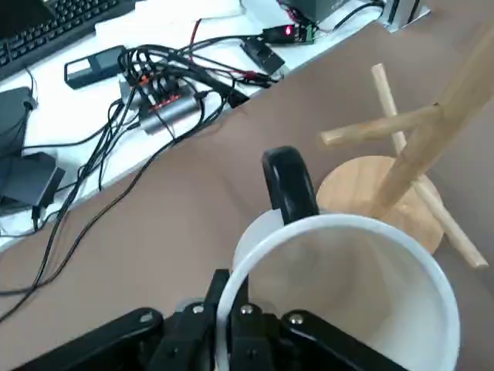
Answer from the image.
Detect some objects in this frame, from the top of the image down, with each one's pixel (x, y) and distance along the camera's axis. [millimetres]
black keyboard: [72, 20], 584 mm
black power adapter: [92, 69], 526 mm
wooden mug tree: [421, 136], 197 mm

